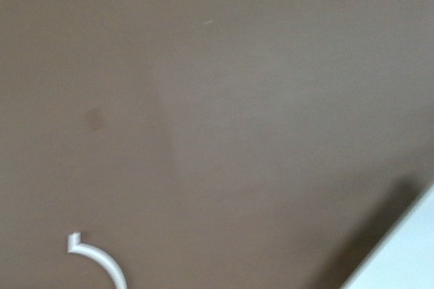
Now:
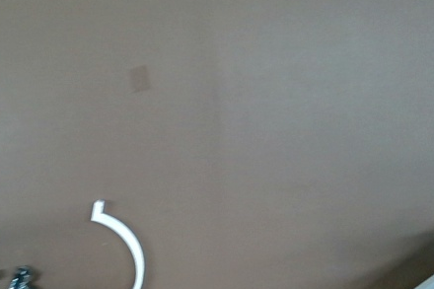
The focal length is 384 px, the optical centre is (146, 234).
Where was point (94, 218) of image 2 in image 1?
[71, 250]
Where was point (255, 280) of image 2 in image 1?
[229, 281]
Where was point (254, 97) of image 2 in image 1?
[196, 120]
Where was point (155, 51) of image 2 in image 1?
[103, 94]
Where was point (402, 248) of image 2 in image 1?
[350, 229]
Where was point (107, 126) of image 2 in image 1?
[70, 165]
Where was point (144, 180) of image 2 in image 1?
[112, 207]
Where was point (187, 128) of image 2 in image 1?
[143, 155]
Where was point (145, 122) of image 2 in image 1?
[104, 156]
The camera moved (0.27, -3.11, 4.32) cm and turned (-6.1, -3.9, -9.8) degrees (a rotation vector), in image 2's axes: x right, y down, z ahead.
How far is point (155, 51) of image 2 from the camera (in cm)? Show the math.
Same point in image 1: (103, 94)
Lens distortion: small
With the camera's turn undone = (103, 94) rotated by (6.1, 3.9, 9.8) degrees = (157, 43)
Disparity in y = 43 − 51 = -8 px, too small to triangulate
Depth ≈ 48.6 cm
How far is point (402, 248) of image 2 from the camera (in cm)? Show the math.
Same point in image 1: (350, 229)
Lens distortion: small
With the camera's turn undone = (350, 229) rotated by (6.1, 3.9, 9.8) degrees = (387, 226)
Disparity in y = 226 − 248 = -22 px
Pixels from centre = 226 − 234 = -8 px
Depth = (focal length × move down − pixels from centre × move ahead) / disparity = (384 × (-3.11) − (-8) × 4.32) / (-22) = (-1194.24 − (-34.56)) / (-22) = -1159.68 / (-22) = 52.7 cm
